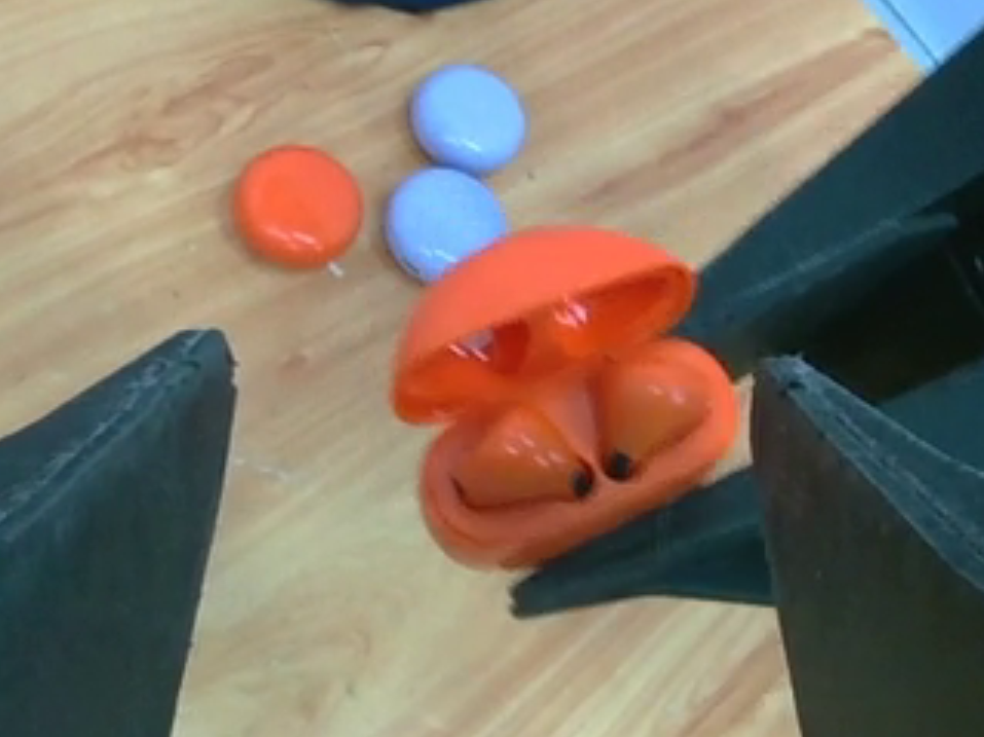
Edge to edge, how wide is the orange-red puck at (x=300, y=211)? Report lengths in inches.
My estimate is 1.9 in.
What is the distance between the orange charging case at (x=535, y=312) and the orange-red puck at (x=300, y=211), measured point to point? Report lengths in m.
About 0.296 m apart.
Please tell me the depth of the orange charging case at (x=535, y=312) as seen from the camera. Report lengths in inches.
Roughly 6.5 in.
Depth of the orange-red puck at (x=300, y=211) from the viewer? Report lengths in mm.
I'd say 450 mm.
